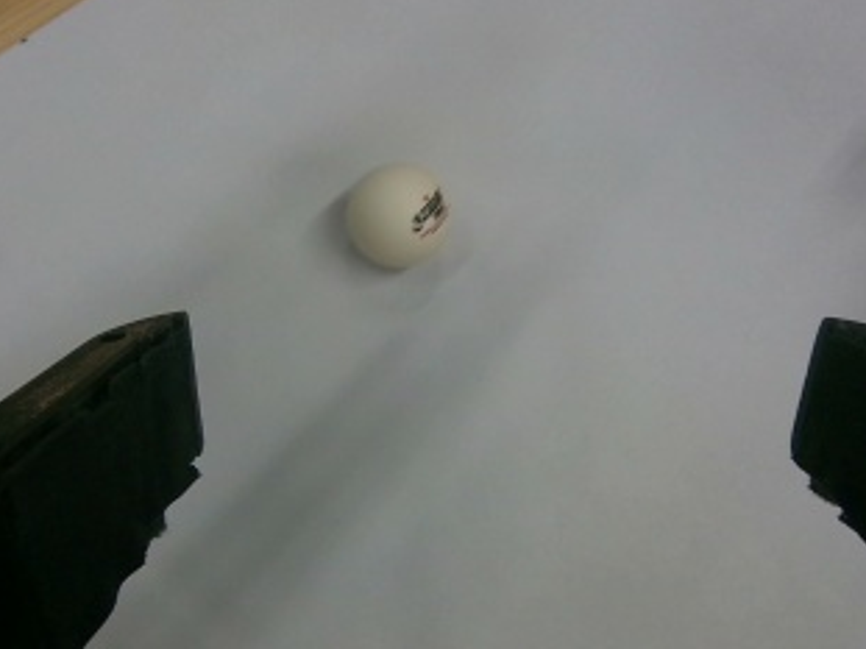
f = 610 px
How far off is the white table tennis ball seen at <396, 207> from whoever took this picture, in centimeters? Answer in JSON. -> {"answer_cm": 21.6}
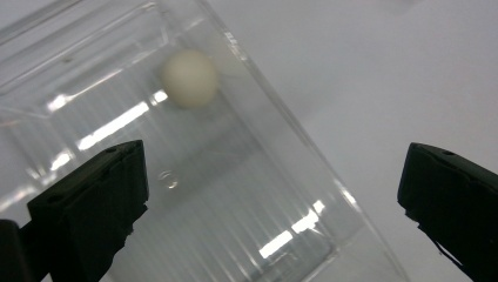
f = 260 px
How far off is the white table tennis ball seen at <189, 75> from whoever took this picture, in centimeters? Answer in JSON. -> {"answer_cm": 20.3}
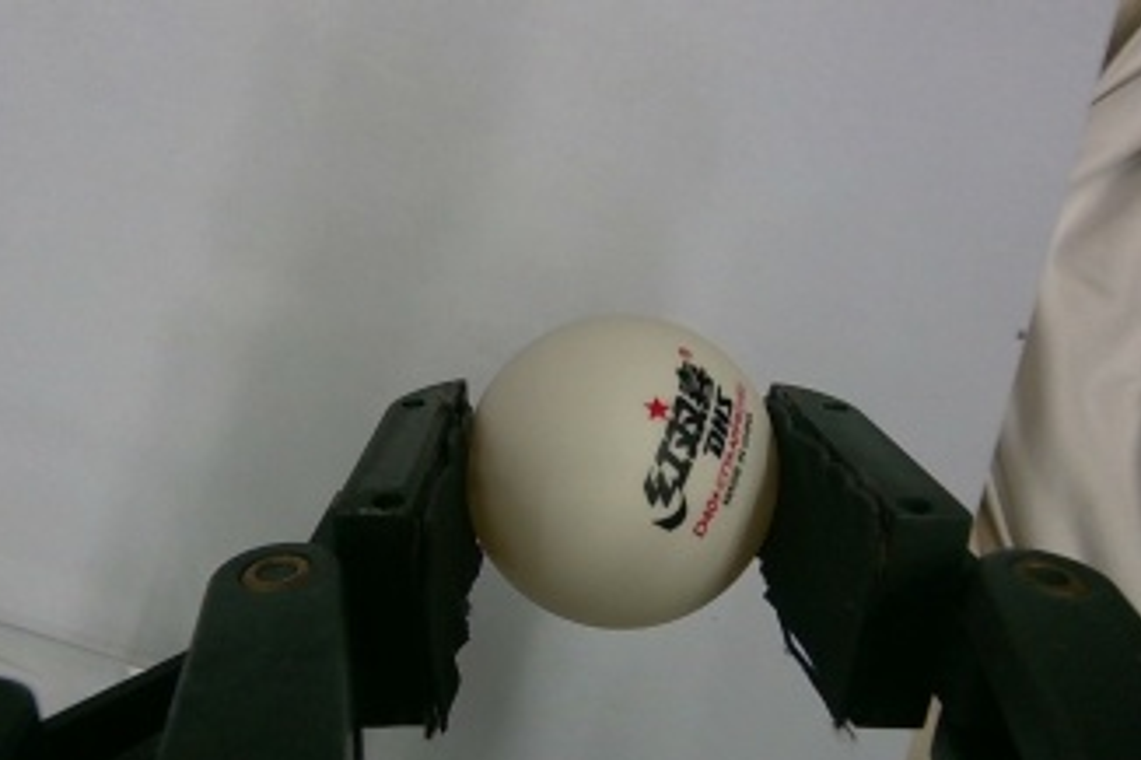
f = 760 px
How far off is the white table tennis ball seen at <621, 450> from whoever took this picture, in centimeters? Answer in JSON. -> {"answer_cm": 8.4}
